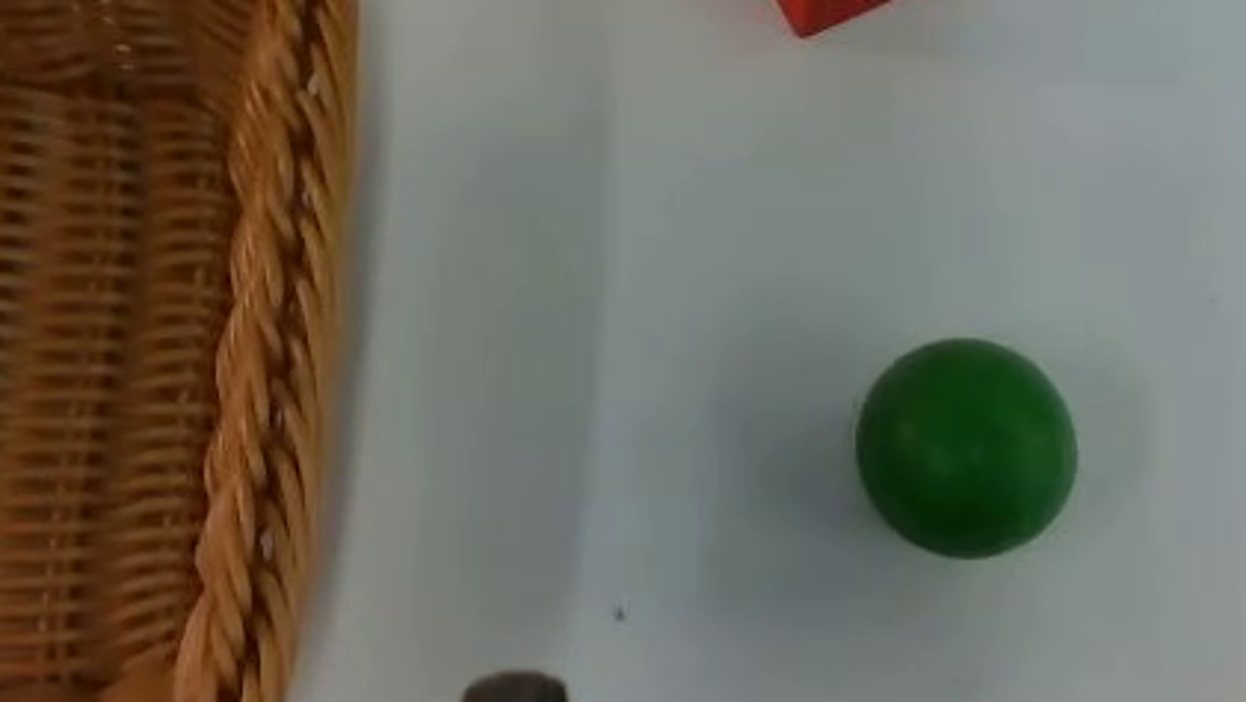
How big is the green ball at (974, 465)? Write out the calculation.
Real size ≈ 4.3 cm
Opposite edges: (917, 350), (1015, 546)
Size in the image = sqrt((1015 - 917)^2 + (546 - 350)^2) = 219 px
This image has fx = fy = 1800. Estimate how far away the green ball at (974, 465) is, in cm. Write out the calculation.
Depth = focal length * real size / size in the image = 1800 * 4.3 / 219 = 35.3 cm
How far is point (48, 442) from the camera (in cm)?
37.3
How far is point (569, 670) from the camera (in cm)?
37.0
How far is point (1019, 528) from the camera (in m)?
0.351
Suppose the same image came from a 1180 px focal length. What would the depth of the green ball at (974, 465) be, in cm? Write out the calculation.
Depth = focal length * real size / size in the image = 1180 * 4.3 / 219 = 23.2 cm
